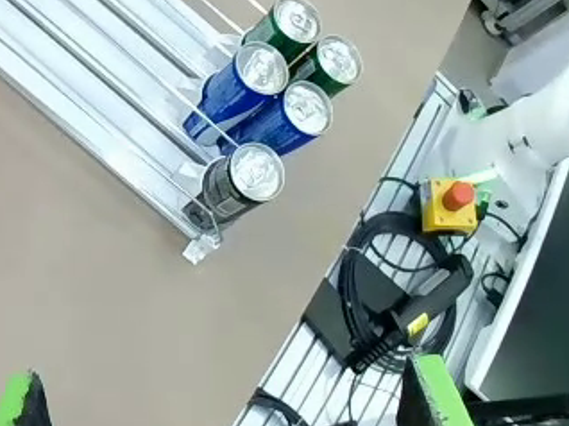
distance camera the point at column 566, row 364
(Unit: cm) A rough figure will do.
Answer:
Roughly 100 cm.
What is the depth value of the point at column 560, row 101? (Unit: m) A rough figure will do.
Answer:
Roughly 0.87 m from the viewpoint.
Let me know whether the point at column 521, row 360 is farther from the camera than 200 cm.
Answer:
no
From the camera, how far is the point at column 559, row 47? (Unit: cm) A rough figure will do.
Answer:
It's about 218 cm away.
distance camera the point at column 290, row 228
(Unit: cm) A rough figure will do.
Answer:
The depth is 70 cm.
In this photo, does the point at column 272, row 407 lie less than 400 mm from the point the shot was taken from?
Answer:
no
